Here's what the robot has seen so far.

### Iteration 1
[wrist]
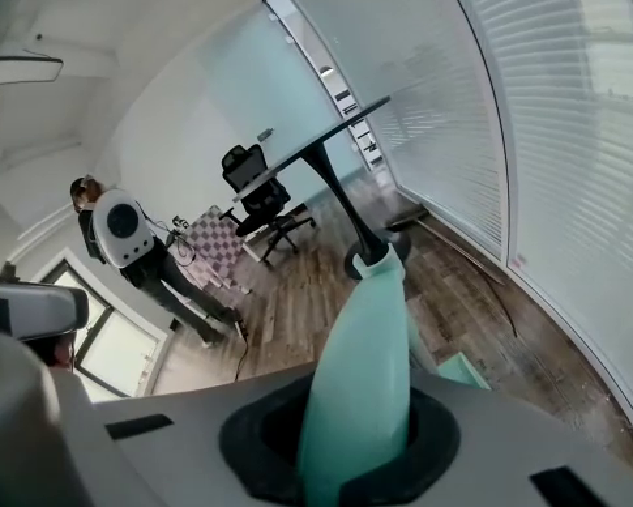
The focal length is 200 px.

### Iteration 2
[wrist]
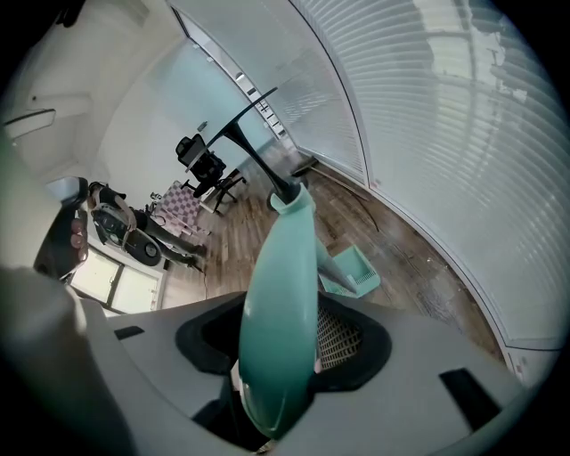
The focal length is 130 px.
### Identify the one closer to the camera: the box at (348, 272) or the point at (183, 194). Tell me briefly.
Pretty sure it's the box at (348, 272).

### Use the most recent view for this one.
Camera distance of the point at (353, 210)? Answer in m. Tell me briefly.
Estimated at 0.75 m.

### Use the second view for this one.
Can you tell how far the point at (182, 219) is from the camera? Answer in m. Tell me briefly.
The depth is 1.37 m.

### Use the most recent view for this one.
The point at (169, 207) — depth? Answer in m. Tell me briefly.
That's 1.29 m.

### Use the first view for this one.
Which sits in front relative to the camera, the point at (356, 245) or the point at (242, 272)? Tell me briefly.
Should be the point at (356, 245).

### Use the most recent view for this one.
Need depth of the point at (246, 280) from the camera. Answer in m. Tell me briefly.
It's about 0.94 m away.

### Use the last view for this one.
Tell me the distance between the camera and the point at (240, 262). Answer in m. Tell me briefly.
It's about 1.08 m away.

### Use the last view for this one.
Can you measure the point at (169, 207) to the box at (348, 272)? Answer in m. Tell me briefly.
Around 1.85 m.

